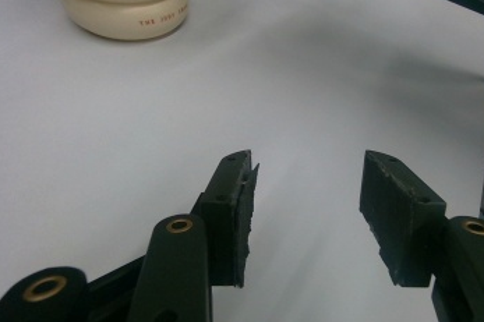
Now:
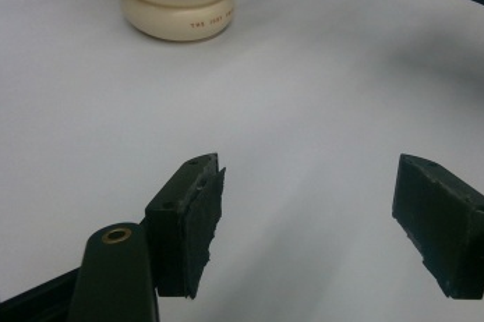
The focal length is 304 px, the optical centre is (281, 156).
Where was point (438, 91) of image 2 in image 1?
[400, 84]
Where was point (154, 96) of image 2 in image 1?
[101, 99]
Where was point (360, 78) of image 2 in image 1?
[321, 74]
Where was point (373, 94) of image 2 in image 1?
[334, 89]
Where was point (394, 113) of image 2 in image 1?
[355, 108]
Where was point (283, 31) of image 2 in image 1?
[242, 27]
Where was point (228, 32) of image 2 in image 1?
[183, 30]
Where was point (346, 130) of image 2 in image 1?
[307, 127]
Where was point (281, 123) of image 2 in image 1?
[238, 122]
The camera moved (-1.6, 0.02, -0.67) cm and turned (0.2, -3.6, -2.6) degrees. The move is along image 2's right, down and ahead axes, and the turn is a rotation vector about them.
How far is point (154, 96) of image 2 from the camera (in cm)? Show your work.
Match in image 1: (101, 99)
Lens distortion: small
With the camera's turn undone = (101, 99) rotated by (-0.2, 3.6, 2.6) degrees = (129, 95)
Shift in x = 129 - 154 = -25 px
Pixels from centre = 129 - 281 = -152 px
Depth = (focal length × move right - pixels from centre × move ahead) / shift = (304 × (-1.6) - (-152) × (-0.67)) / (-25) = (-486.4 - 101.84) / (-25) = -588.24 / (-25) = 23.5 cm
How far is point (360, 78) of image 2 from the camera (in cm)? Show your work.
Match in image 1: (321, 74)
Lens distortion: small
With the camera's turn undone = (321, 74) rotated by (-0.2, 3.6, 2.6) degrees = (344, 77)
Shift in x = 344 - 360 = -16 px
Pixels from centre = 344 - 281 = 63 px
Depth = (focal length × move right - pixels from centre × move ahead) / shift = (304 × (-1.6) - 63 × (-0.67)) / (-16) = (-486.4 - (-42.21)) / (-16) = -444.19 / (-16) = 27.8 cm
